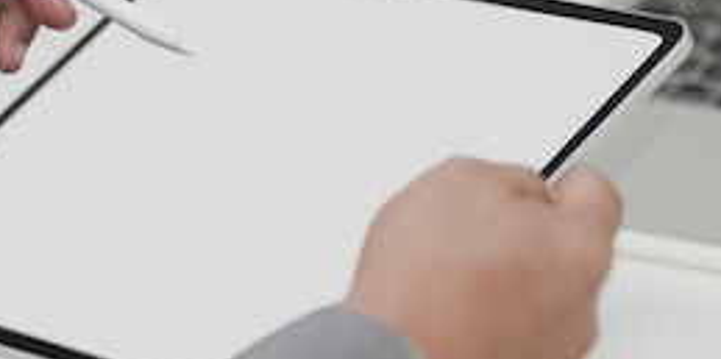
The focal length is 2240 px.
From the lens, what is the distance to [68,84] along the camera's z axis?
35.4 inches

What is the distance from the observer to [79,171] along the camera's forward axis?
84 cm

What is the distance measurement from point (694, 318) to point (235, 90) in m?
0.19

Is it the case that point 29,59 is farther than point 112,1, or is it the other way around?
point 29,59

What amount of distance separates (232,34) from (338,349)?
0.29 m

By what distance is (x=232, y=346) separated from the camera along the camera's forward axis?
73 centimetres

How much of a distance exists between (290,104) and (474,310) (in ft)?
0.67

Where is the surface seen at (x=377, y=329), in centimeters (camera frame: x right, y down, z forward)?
(0, 4, 62)

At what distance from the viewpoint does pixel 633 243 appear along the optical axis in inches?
35.6

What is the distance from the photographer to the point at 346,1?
33.9 inches

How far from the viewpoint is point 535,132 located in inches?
30.0

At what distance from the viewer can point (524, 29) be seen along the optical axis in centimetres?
80

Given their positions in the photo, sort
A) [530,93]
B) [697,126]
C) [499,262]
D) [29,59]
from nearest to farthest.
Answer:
1. [499,262]
2. [530,93]
3. [697,126]
4. [29,59]

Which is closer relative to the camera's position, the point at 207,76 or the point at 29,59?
the point at 207,76

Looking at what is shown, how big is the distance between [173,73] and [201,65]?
14 mm

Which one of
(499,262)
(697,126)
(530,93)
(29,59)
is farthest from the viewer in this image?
(29,59)

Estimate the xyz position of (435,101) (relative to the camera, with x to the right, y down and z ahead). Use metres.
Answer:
(0.03, -0.03, 0.80)

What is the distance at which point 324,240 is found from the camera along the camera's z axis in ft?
2.51

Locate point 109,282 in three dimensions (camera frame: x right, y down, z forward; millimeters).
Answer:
(-87, 36, 777)

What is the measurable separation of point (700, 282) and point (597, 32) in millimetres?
138

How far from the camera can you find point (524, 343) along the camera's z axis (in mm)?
659

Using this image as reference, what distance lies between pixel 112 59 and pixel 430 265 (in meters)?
0.30
